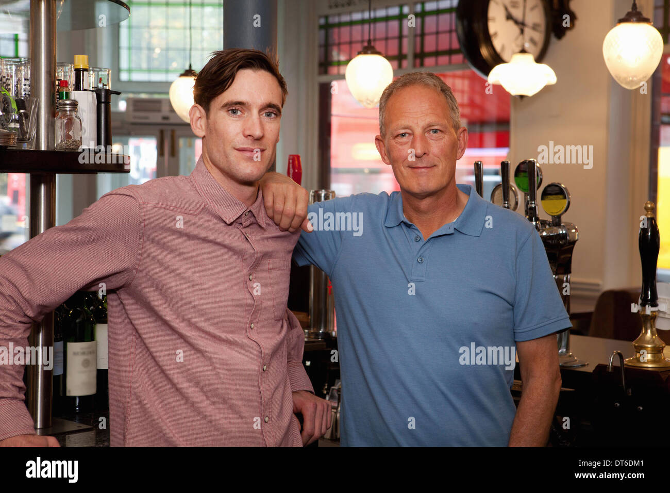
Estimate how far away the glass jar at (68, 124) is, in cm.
163.1
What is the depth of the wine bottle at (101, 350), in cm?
177.6
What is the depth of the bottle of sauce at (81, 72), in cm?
174.6
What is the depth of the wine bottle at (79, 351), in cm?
171.7
